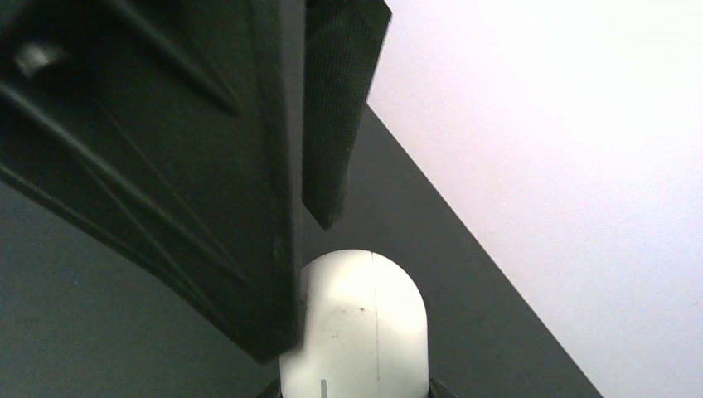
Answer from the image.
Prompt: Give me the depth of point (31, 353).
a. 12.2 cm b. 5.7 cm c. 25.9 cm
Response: c

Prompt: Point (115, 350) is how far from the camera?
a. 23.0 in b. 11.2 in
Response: b

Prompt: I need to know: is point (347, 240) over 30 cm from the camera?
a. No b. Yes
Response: b

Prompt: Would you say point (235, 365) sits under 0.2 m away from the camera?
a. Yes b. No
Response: b

